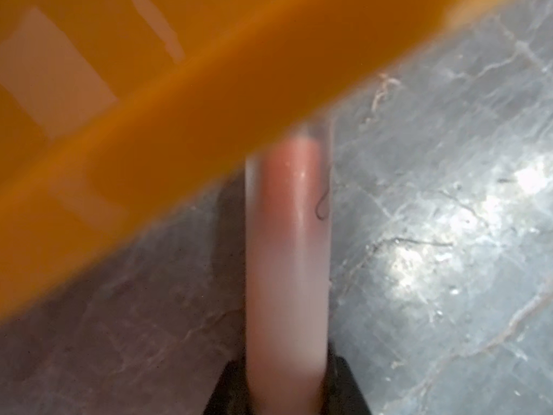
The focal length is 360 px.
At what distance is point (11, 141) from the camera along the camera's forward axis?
0.274 ft

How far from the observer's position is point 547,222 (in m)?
0.088

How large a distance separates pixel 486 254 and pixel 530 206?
0.015m

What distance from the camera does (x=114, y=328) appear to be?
100mm

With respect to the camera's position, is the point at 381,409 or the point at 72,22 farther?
the point at 381,409

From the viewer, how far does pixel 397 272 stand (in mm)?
93

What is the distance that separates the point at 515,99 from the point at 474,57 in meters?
0.013

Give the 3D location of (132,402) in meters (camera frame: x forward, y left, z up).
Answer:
(0.106, 0.039, -0.049)

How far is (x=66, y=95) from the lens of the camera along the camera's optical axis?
0.080 meters

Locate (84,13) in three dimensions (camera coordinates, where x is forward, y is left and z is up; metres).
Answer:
(0.075, 0.041, 0.039)

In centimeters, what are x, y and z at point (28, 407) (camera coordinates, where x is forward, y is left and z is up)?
(10.7, 6.8, -5.1)

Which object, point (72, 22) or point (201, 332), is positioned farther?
point (201, 332)

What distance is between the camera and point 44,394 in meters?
0.106

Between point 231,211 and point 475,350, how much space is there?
0.072m

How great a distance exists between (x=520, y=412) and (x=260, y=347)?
0.253 feet

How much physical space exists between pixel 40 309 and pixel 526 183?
0.410 ft

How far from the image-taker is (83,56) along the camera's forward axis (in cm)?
7.8

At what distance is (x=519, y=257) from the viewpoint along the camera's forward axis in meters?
0.090

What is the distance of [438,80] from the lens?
3.14 inches

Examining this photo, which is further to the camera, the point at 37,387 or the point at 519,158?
the point at 37,387
